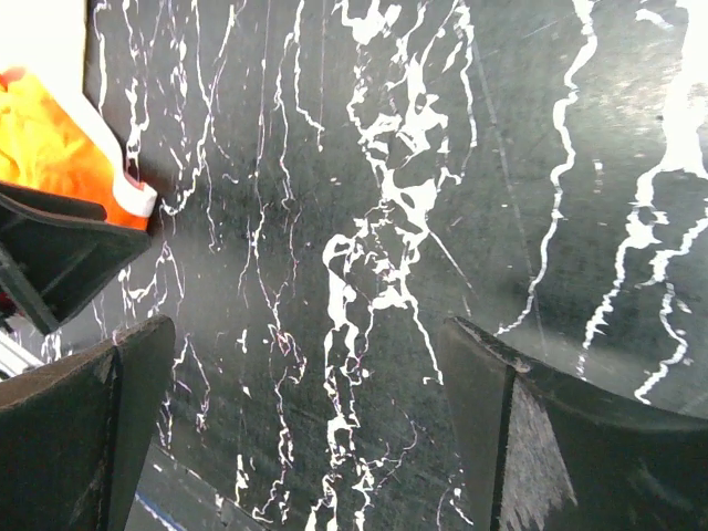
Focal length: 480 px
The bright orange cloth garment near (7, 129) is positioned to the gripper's left.
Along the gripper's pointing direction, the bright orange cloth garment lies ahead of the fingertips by 25.3 cm.
